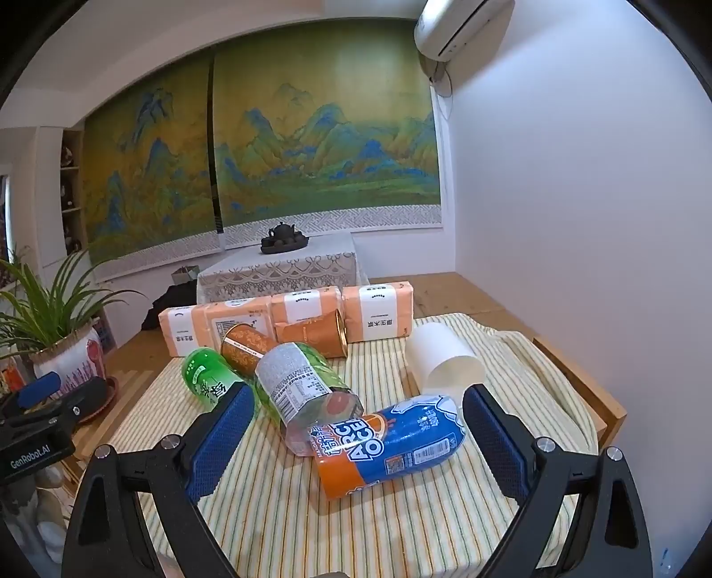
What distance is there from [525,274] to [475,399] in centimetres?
119.5

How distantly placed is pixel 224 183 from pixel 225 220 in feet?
0.827

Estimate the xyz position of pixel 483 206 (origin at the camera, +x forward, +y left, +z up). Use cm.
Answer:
(131.6, -68.6, 55.3)

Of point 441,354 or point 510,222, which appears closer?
point 441,354

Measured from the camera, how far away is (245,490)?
0.199 meters

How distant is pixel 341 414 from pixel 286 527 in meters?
0.116

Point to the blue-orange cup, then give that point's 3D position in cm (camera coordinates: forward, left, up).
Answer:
(387, 444), at (18.6, -2.2, -10.2)

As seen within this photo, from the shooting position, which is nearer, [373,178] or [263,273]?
[263,273]

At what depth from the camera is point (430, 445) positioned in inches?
7.39

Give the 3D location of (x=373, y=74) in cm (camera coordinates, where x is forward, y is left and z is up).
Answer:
(130.5, -10.3, 153.1)

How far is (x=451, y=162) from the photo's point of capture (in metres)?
1.562

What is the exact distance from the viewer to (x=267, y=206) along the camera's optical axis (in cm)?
162.4

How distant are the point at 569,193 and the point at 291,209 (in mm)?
1524

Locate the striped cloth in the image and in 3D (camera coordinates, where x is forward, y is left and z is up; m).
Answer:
(400, 534), at (0.157, -0.034, -0.175)

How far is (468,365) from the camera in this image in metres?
0.267

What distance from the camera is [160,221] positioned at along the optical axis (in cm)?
154.6

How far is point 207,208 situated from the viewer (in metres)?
1.560

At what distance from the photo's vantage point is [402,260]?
1.813 metres

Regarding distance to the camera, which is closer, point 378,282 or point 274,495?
point 274,495
